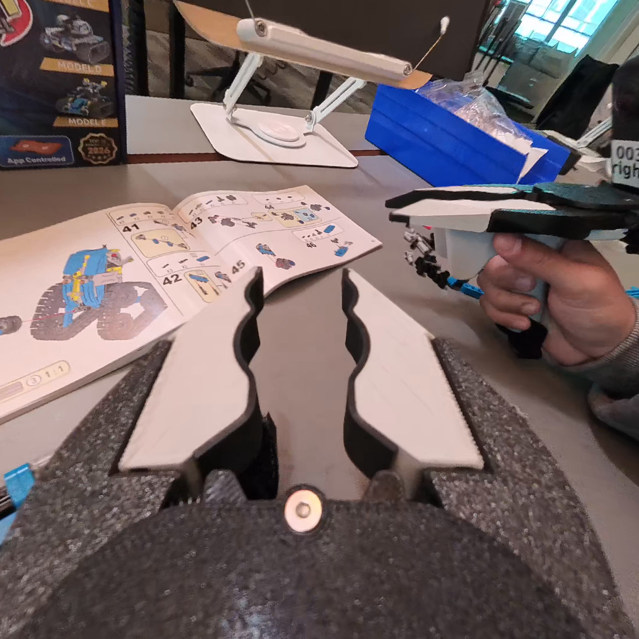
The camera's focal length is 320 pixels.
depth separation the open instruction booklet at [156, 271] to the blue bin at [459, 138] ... 24.9 cm.
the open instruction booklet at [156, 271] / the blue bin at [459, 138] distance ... 46.8 cm.
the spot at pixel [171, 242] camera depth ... 24.0 cm.
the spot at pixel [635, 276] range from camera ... 54.1 cm.
